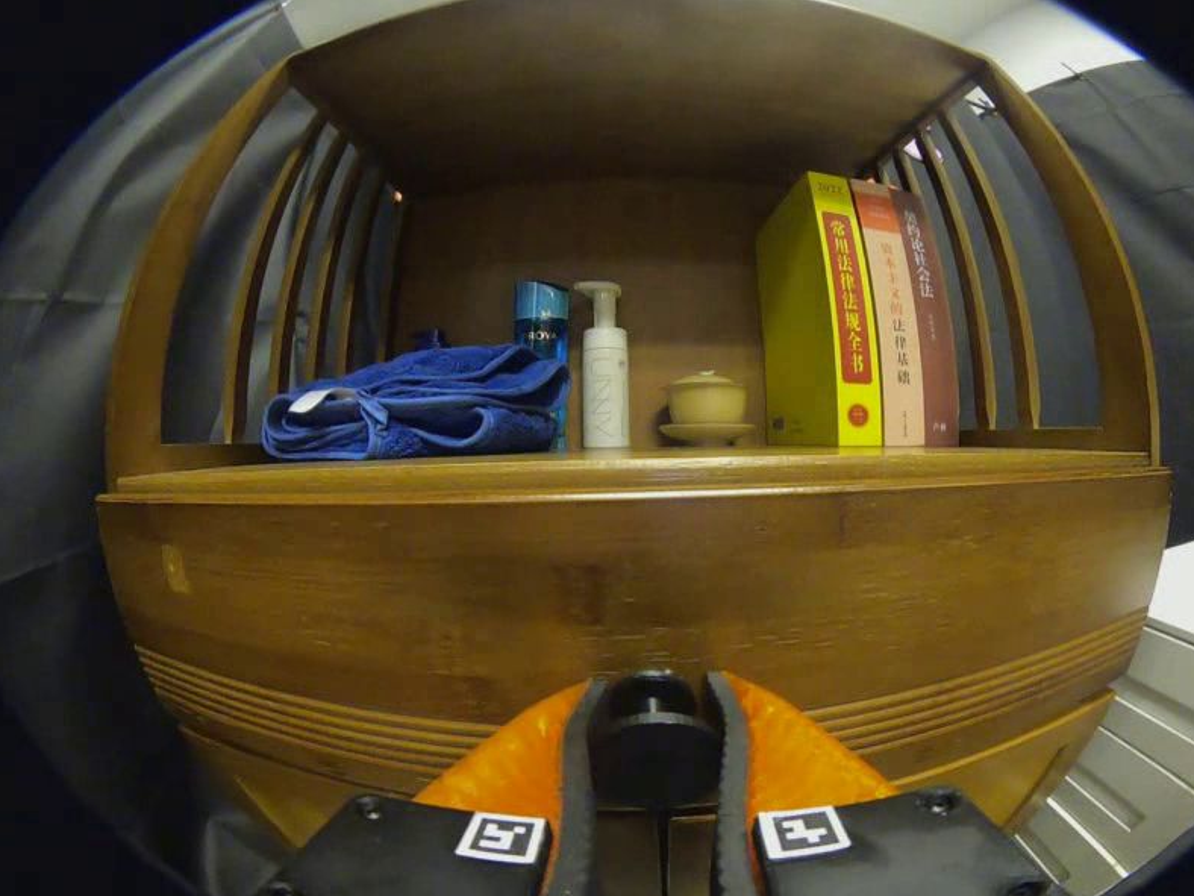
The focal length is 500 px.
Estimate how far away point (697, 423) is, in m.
0.45
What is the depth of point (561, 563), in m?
0.14
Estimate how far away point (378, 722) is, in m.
0.14
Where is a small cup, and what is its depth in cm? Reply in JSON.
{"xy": [702, 397], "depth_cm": 44.6}
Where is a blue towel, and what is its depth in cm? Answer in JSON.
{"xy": [453, 401], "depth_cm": 24.5}
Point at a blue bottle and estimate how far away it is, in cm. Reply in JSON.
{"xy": [541, 317], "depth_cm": 44.3}
